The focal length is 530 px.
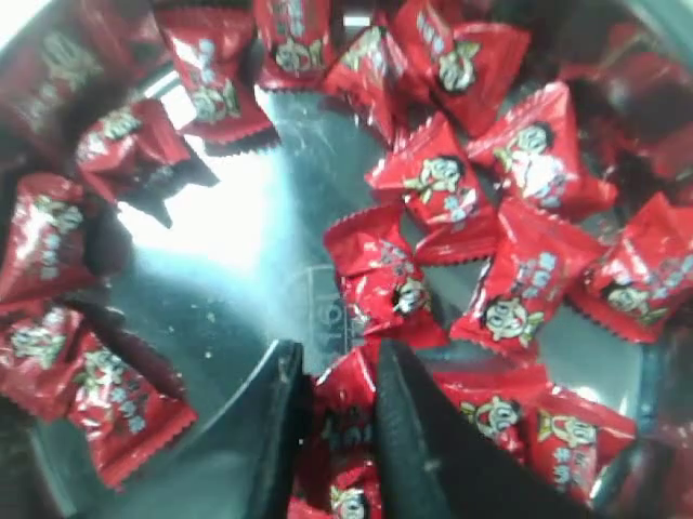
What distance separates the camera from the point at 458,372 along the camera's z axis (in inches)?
5.88

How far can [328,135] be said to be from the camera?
6.58 inches

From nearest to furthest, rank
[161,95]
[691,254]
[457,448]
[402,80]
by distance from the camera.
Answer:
[457,448], [691,254], [402,80], [161,95]

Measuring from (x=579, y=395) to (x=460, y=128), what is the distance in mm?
83

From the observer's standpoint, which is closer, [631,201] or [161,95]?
[631,201]

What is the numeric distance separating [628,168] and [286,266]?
4.07 inches

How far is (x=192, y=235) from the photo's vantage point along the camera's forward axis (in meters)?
0.170

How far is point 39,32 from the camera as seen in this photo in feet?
0.476

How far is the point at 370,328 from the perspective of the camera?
0.147m

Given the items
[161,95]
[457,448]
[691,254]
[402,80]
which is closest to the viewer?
[457,448]

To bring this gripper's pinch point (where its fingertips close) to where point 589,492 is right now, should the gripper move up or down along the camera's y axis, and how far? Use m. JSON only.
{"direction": "down", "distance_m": 0.032}

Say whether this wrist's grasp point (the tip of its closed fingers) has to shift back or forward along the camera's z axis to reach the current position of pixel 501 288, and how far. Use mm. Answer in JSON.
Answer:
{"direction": "forward", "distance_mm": 21}

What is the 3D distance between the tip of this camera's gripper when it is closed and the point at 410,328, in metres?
0.033

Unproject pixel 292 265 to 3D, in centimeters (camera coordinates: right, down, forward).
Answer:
(-1.6, 0.9, 16.5)

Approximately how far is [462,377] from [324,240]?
0.054 m

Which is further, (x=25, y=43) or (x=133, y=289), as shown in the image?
(x=133, y=289)

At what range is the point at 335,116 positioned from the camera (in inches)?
6.59

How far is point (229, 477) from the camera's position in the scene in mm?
59

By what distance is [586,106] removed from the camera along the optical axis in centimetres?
15.3

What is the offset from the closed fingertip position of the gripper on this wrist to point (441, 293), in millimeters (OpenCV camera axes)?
(29, -15, 39)

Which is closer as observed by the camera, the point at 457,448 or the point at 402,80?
the point at 457,448

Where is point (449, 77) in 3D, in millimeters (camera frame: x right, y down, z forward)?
(29, -44, 148)

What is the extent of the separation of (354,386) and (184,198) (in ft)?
0.324

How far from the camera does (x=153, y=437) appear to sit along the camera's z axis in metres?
0.152

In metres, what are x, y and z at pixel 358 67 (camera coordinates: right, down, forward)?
(0.004, -0.047, 0.150)

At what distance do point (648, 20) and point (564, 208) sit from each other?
48 millimetres

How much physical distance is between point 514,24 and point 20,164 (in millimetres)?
150
